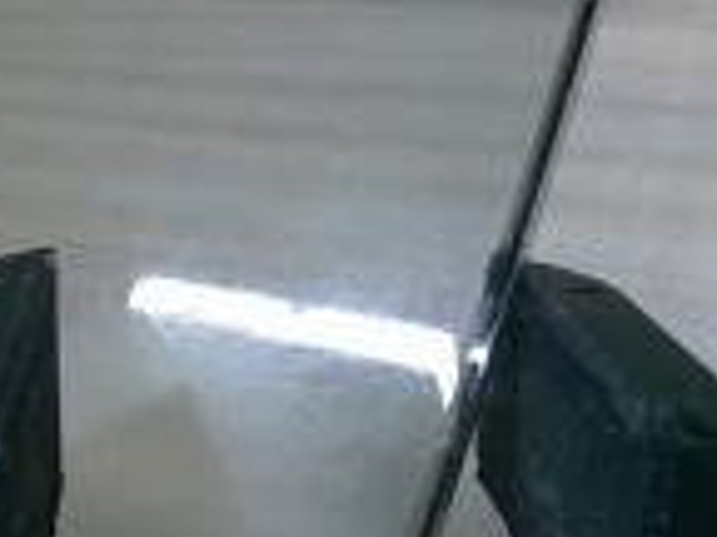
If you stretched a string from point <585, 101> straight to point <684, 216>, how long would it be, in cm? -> 2.2 centimeters.
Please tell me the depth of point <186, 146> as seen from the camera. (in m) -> 0.170 meters.
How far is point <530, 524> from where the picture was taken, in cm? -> 9.5 centimeters.
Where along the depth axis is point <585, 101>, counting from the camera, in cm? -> 15.1 centimeters.
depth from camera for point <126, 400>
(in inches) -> 6.0 inches.
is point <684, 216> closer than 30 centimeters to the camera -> Yes.
